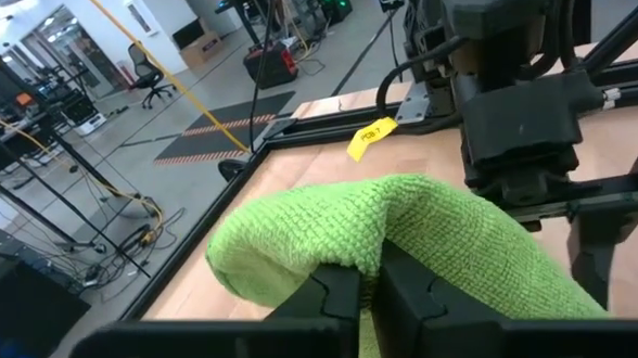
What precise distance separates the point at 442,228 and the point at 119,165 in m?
4.608

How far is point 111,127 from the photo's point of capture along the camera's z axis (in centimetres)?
527.7

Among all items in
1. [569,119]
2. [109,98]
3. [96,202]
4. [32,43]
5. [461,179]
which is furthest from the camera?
[109,98]

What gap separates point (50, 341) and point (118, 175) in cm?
210.6

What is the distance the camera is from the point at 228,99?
13.590 feet

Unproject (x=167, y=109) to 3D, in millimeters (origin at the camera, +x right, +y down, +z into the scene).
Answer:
(-2094, -967, 4955)

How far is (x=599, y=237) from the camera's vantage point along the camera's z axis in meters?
0.180

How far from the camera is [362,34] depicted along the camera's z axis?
160.83 inches

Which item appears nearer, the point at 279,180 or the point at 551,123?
the point at 551,123

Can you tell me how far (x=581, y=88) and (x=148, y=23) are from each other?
6.594 metres

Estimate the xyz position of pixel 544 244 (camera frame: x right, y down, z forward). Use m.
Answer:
(0.214, 0.062, 0.321)

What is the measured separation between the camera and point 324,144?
2.155 ft

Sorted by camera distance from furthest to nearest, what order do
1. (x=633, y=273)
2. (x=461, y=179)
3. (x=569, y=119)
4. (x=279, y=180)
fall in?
1. (x=279, y=180)
2. (x=461, y=179)
3. (x=633, y=273)
4. (x=569, y=119)

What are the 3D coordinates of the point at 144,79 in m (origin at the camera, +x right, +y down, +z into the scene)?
(-2.613, -1.490, 5.384)

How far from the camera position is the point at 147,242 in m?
2.500

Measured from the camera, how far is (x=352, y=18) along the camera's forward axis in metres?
4.775

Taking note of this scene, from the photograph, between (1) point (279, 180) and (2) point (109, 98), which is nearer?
(1) point (279, 180)

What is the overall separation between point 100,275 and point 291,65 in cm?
261.6

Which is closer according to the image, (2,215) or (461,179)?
(461,179)

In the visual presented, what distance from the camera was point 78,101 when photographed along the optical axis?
461.8 cm

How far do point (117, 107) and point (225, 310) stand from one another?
19.058 ft

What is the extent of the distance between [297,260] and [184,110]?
15.984 feet

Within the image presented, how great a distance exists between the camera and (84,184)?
3434mm
